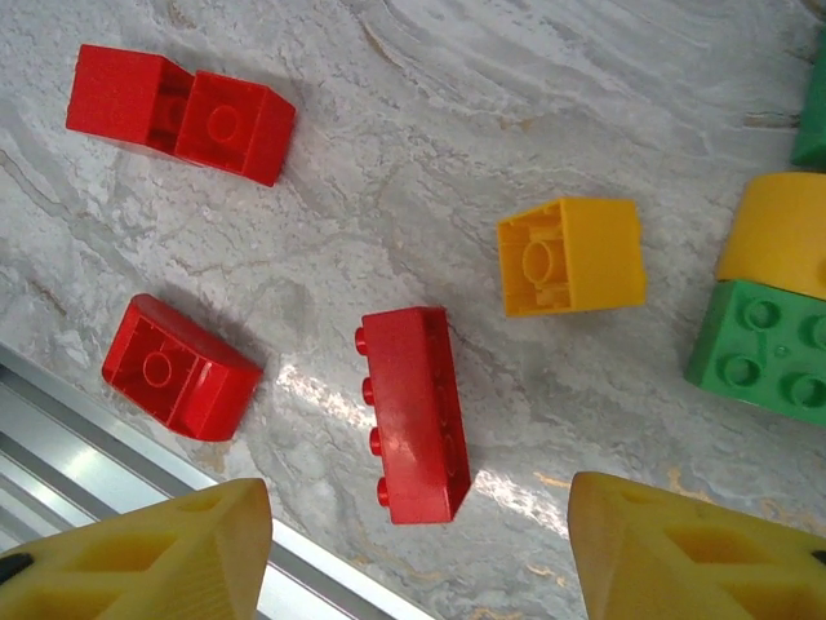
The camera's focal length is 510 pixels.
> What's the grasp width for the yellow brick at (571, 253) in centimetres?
4.2 centimetres
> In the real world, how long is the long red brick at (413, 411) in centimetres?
6.3 centimetres
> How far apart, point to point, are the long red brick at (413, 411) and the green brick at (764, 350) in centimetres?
9.7 centimetres
